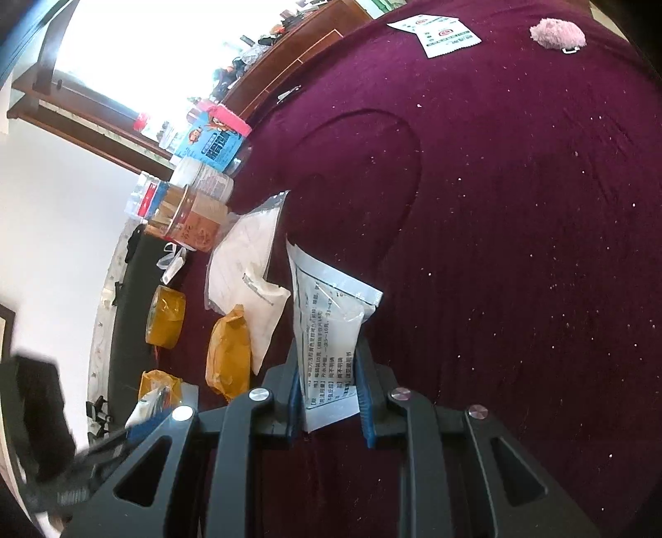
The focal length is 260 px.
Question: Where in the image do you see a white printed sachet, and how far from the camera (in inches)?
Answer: (x=329, y=344), 3.8 in

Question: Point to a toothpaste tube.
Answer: I don't see the toothpaste tube anywhere in the frame.

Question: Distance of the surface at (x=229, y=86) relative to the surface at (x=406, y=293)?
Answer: It comes to 48.8 in.

